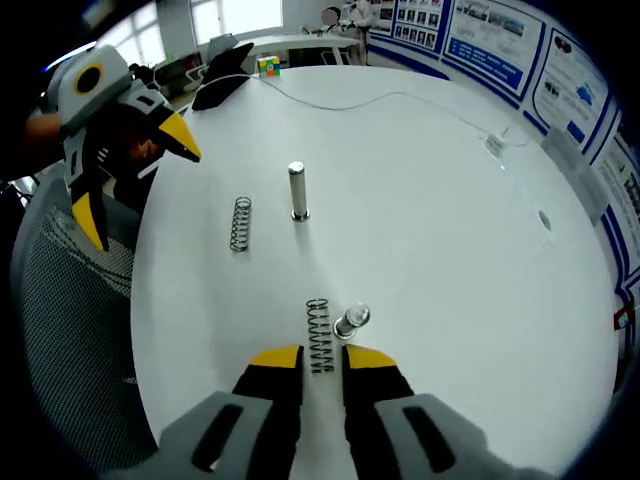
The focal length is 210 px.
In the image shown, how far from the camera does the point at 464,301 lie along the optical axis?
0.151 meters

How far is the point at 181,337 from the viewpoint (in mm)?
132

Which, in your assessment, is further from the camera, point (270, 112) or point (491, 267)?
point (270, 112)

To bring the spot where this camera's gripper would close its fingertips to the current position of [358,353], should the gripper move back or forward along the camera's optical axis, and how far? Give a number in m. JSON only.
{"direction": "back", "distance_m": 0.038}

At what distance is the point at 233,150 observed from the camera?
243 millimetres

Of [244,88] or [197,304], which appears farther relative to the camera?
[244,88]

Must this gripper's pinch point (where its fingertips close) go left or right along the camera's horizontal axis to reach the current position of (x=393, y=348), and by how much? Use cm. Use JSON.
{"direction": "right", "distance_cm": 4.7}

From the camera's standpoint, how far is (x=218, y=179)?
0.216 metres

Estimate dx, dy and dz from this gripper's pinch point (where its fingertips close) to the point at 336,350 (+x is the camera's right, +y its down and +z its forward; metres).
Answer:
(0.005, 0.011, 0.010)

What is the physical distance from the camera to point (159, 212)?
19.4 cm

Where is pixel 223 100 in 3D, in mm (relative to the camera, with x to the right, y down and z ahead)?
(-223, -328, 348)

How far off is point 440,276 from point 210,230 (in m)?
0.215

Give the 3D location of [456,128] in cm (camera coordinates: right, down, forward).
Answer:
(26.2, -23.4, 30.6)

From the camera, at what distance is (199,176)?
8.67 inches

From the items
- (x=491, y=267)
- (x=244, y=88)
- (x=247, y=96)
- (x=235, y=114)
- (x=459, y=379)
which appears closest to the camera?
(x=459, y=379)

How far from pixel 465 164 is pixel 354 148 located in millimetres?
174

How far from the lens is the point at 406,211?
0.641 feet

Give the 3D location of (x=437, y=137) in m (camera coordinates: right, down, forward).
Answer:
(0.187, -0.180, 0.275)

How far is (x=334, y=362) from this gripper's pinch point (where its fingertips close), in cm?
1.9

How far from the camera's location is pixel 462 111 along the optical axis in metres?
0.371

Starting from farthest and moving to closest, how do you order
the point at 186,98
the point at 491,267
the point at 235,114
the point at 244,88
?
1. the point at 186,98
2. the point at 244,88
3. the point at 235,114
4. the point at 491,267

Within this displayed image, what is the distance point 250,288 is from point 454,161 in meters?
0.307

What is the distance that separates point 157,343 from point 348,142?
0.307m

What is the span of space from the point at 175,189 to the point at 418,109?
1.465ft

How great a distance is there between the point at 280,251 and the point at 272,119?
0.237m

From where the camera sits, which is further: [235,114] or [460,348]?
[235,114]

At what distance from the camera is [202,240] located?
17.6cm
